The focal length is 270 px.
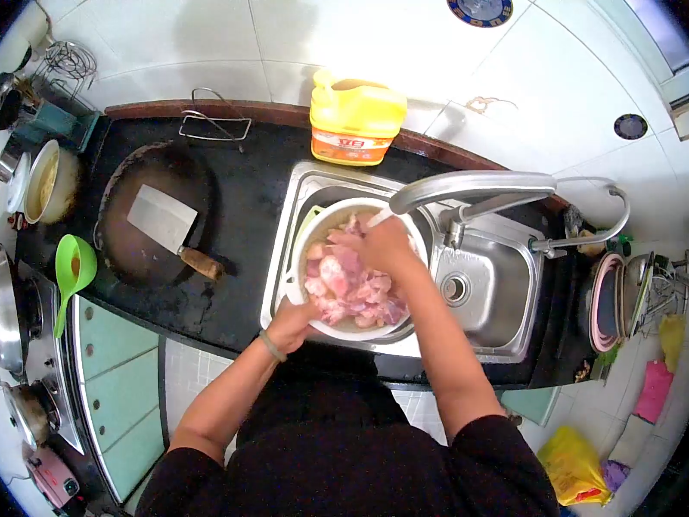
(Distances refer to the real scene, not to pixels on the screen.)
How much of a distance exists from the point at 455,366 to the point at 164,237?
0.569 meters

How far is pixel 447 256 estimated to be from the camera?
2.429ft

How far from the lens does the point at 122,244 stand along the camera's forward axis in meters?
0.450

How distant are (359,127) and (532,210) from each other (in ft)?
1.730

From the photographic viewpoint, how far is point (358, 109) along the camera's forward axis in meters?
0.350

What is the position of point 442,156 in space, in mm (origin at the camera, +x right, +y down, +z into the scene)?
(222, -230, 536)

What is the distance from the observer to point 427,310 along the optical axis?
1.076 feet

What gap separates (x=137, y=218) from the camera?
44.9 centimetres

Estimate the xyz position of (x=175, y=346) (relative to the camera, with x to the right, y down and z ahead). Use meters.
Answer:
(-0.907, 0.473, 1.151)

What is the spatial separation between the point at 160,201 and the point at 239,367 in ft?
1.270

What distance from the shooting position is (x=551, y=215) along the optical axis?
563 mm

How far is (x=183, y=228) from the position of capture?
0.451 metres

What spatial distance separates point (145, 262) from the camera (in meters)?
0.464

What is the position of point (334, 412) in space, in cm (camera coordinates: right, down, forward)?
(-2.2, 37.9, 56.9)

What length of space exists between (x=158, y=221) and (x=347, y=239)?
401 millimetres

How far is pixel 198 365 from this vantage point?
3.855 ft

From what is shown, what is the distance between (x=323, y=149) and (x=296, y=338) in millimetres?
339
